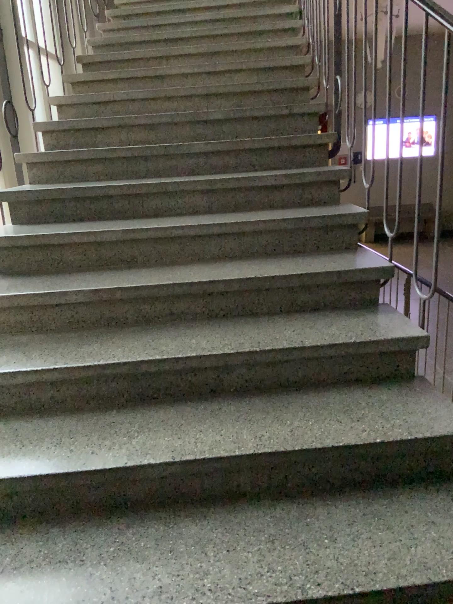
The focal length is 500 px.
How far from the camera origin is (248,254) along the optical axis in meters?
2.06

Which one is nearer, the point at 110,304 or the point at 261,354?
the point at 261,354

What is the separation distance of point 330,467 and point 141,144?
1991 millimetres

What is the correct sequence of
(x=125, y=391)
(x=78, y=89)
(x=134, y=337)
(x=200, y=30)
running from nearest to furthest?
(x=125, y=391) → (x=134, y=337) → (x=78, y=89) → (x=200, y=30)

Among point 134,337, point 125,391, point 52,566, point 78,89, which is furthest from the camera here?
point 78,89

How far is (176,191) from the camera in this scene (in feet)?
7.70

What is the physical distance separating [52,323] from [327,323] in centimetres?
99

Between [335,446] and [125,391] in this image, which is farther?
[125,391]

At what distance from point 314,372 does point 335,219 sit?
77cm

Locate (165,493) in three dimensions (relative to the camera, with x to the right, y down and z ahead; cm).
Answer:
(-16, 53, 134)

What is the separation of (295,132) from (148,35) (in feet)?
6.34

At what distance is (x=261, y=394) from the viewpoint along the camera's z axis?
159 cm

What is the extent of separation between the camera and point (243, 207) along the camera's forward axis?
229 centimetres

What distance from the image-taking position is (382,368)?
1.62m

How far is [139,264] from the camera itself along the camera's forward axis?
2027mm

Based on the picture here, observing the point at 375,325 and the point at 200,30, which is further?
the point at 200,30

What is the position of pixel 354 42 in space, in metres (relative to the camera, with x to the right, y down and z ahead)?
(0.54, -1.06, 2.09)

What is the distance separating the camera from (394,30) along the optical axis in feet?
5.63

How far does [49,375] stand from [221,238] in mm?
892

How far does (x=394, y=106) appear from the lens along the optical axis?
1709 millimetres

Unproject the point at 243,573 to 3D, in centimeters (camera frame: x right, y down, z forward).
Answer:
(4, 62, 111)

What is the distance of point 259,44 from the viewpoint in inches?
139

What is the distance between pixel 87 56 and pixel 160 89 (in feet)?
2.96
